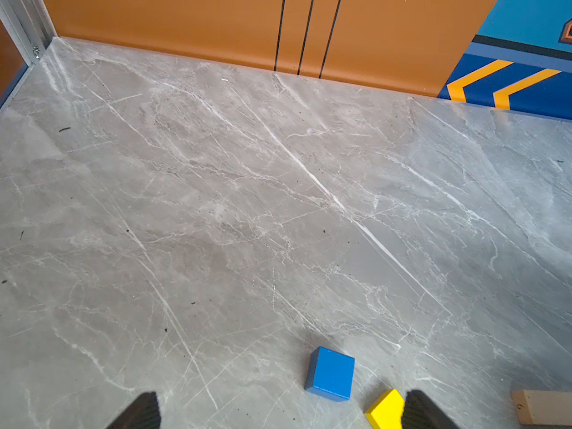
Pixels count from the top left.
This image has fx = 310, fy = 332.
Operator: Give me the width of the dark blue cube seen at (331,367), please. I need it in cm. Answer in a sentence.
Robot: For the dark blue cube seen at (331,367), the width is 3.5 cm.
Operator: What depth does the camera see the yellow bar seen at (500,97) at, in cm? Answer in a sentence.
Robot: The distance from the camera to the yellow bar seen at (500,97) is 51.5 cm.
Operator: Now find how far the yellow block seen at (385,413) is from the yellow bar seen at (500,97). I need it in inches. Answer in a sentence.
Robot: Measured point to point, the yellow bar seen at (500,97) and the yellow block seen at (385,413) are 20.8 in apart.
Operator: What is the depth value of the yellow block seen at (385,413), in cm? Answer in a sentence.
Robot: Looking through the camera, the yellow block seen at (385,413) is about 24.2 cm away.
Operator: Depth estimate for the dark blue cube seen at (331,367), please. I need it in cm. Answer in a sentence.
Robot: The estimated depth of the dark blue cube seen at (331,367) from the camera is 23.9 cm.
